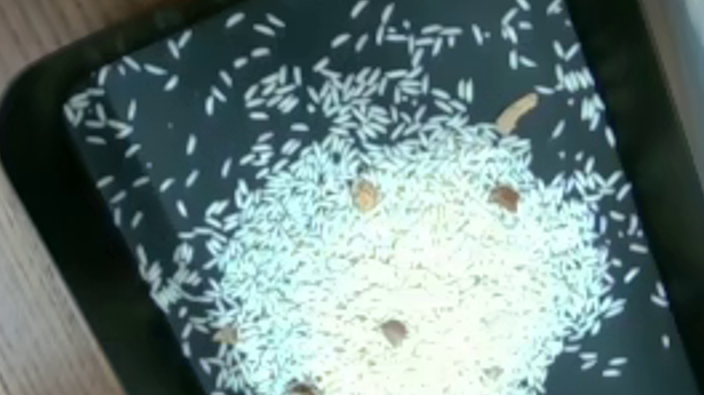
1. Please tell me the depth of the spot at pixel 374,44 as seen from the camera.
289 millimeters
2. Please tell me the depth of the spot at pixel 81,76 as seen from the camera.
286 millimeters
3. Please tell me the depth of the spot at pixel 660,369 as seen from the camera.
324 millimeters
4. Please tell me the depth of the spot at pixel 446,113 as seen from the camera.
296 millimeters
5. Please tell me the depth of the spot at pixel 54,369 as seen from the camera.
316 millimeters
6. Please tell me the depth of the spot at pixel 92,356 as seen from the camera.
315 millimeters
